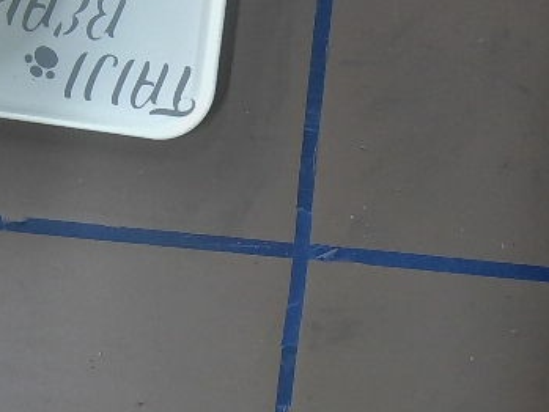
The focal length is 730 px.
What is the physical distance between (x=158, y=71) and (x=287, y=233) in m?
0.129

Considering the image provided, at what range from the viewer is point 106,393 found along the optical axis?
1.522 feet

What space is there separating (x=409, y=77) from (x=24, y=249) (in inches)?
10.43

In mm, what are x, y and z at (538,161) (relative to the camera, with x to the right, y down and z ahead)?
(167, -28, 469)

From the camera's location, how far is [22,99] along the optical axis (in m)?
0.458

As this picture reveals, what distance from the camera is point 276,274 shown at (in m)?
0.467

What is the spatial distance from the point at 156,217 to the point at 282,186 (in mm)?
82

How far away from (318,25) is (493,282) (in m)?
0.197

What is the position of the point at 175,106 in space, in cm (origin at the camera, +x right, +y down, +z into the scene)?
(-6.2, -6.2, 46.1)

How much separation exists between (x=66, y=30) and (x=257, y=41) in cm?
11.7

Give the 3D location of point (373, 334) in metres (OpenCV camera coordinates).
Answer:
(0.064, 0.083, 0.469)

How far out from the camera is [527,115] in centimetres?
46.9

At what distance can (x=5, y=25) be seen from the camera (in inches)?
18.03

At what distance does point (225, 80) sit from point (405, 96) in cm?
11.3

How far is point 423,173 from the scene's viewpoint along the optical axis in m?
0.468

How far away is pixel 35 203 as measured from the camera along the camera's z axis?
1.510ft

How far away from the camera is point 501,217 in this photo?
470mm

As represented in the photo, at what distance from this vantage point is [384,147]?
46.7 centimetres
